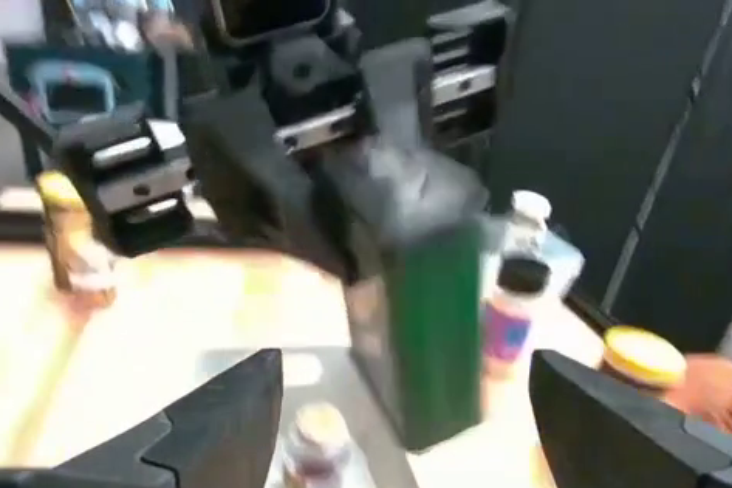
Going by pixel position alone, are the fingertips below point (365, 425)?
No.
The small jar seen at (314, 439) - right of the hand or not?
no
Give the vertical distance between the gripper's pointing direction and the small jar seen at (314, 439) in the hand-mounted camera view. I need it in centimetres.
Just 13.4 cm down.
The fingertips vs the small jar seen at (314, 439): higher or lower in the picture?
In the picture, the fingertips appear higher than the small jar seen at (314, 439).
